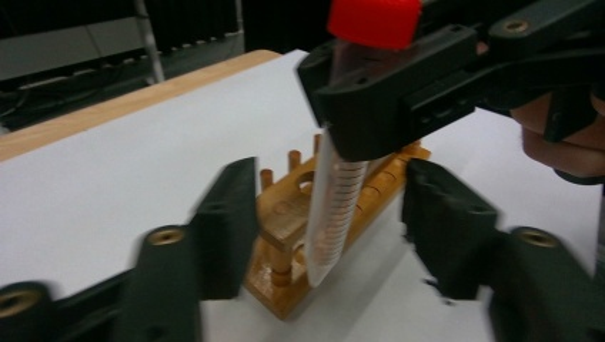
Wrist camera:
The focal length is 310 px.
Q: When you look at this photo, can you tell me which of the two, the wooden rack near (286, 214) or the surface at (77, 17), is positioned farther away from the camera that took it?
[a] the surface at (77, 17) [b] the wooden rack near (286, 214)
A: [a]
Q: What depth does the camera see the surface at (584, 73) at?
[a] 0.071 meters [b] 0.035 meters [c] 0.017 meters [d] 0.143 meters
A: [a]
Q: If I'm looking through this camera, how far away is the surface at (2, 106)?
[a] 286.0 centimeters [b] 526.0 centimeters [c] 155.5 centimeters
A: [c]
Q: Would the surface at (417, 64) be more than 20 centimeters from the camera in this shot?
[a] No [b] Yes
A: [a]
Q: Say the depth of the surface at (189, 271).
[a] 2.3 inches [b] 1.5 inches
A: [a]
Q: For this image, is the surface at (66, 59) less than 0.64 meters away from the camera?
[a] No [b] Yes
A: [a]
